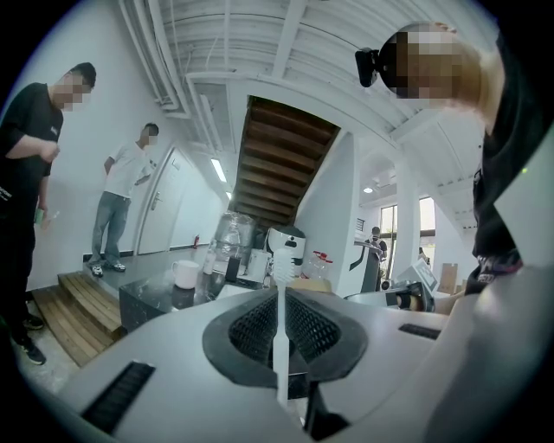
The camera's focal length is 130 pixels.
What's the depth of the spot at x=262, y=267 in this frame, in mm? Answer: Approximately 1332 millimeters
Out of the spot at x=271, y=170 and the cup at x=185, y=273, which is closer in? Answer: The cup at x=185, y=273
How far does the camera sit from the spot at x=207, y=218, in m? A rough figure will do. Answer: Approximately 4.47 meters
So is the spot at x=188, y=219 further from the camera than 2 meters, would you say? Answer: Yes
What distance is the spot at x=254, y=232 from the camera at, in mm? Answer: Approximately 1841 millimeters
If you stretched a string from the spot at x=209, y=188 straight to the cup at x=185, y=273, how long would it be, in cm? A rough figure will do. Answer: Approximately 433 centimeters
